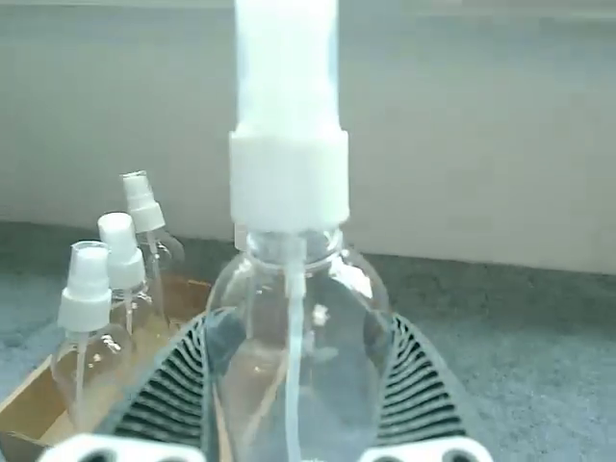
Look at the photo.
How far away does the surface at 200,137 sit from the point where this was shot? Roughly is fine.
44cm
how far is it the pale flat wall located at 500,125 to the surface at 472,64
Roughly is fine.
6cm
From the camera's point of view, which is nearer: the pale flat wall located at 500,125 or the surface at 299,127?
the surface at 299,127
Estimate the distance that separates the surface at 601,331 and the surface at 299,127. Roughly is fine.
39cm
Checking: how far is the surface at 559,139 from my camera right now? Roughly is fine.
39cm
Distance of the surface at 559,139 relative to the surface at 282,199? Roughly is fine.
38cm
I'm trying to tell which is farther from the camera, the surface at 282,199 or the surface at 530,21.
the surface at 530,21
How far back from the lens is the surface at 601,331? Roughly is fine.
37cm
